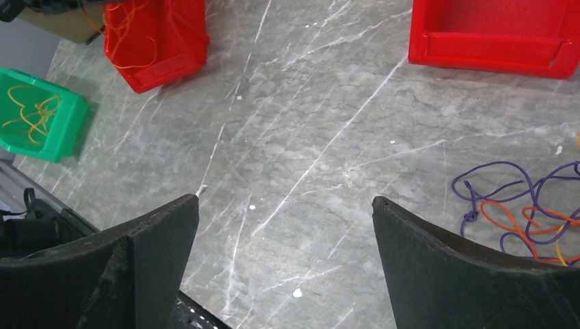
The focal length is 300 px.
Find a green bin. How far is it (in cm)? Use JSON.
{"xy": [65, 130], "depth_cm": 48.9}
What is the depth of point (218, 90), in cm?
40.3
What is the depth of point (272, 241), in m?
0.329
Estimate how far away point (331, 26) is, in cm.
34.6
